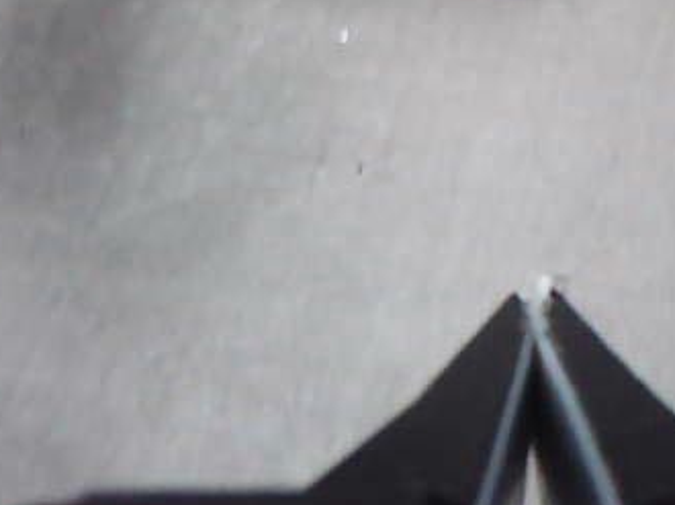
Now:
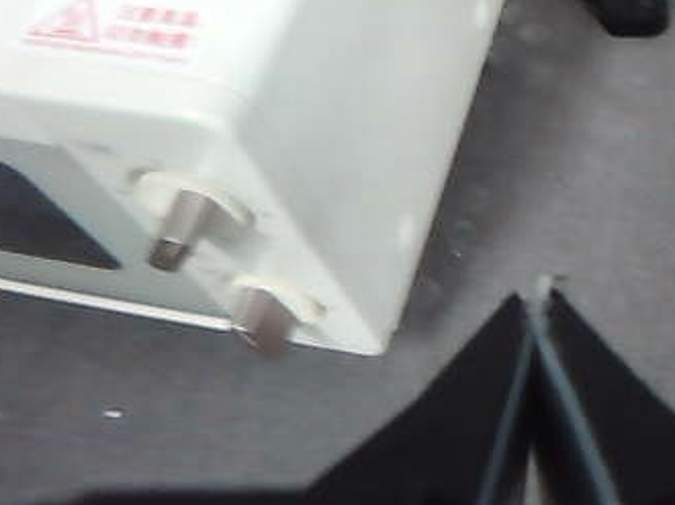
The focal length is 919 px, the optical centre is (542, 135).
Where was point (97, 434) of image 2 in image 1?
[330, 51]
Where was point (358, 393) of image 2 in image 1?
[516, 25]
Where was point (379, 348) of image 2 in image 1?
out of view
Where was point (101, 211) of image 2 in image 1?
out of view
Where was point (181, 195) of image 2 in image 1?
out of view
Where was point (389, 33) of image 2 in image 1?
out of view
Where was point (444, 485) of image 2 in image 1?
on the gripper
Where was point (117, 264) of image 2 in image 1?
out of view
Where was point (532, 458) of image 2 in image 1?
on the gripper
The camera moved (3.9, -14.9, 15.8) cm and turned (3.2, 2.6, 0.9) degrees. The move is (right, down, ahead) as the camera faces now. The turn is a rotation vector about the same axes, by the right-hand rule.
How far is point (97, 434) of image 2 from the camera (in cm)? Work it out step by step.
Same point in image 1: (330, 51)
Lens distortion: small
Without the rotation = (330, 51) rotated by (-3.2, -2.6, -0.9) degrees = (285, 106)
Disparity in y = 106 - 434 = -328 px
Pixels from centre = 106 - 135 = -29 px
Depth = (focal length * move down - pixels from centre * move ahead) / disparity = (919 * (-14.9) - (-29) * 15.8) / (-328) = (-13693.1 - (-458.2)) / (-328) = -13234.9 / (-328) = 40.4 cm
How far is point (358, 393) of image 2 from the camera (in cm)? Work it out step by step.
Same point in image 1: (516, 25)
Lens distortion: small
Without the rotation = (516, 25) rotated by (-3.2, -2.6, -0.9) degrees = (473, 77)
Disparity in y = 77 - 393 = -316 px
Pixels from centre = 77 - 135 = -58 px
Depth = (focal length * move down - pixels from centre * move ahead) / disparity = (919 * (-14.9) - (-58) * 15.8) / (-316) = (-13693.1 - (-916.4)) / (-316) = -12776.7 / (-316) = 40.4 cm
